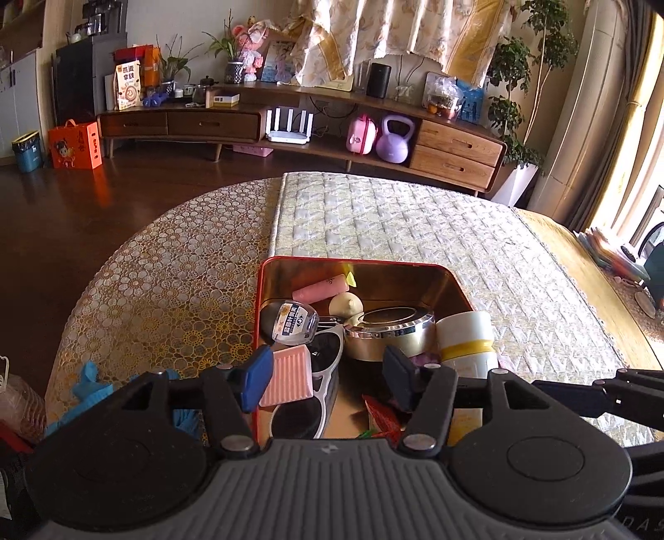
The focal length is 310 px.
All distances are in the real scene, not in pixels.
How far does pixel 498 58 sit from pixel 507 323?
67.55 inches

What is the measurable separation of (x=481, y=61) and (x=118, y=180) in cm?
216.7

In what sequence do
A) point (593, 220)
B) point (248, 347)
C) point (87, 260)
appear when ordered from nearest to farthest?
1. point (248, 347)
2. point (87, 260)
3. point (593, 220)

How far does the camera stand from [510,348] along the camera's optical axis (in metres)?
0.308

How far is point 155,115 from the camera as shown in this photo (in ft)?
4.736

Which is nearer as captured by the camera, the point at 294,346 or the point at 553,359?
the point at 294,346

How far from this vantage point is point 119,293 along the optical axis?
0.287m

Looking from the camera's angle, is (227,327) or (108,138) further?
(108,138)

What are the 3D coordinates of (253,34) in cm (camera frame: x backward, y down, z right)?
(-134.5, -139.1, -43.0)

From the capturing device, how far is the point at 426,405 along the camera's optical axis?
0.074 m

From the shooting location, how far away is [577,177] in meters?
1.361

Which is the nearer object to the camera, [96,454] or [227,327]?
[96,454]

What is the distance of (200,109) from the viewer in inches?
56.36

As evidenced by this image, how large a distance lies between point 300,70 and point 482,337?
175.9 cm

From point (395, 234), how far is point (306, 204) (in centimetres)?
13.9

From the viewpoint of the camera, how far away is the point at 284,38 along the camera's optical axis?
4.619 feet

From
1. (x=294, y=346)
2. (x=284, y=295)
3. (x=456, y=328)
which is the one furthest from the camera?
(x=284, y=295)

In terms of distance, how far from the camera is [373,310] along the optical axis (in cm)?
29.2

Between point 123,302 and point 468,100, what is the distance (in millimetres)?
2011

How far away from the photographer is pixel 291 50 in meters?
1.440

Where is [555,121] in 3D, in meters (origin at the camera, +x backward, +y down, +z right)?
(-1.380, -0.980, 1.429)

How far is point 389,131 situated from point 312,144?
0.444 meters

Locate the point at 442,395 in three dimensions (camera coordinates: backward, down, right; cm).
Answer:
(-7.9, 3.3, 3.2)
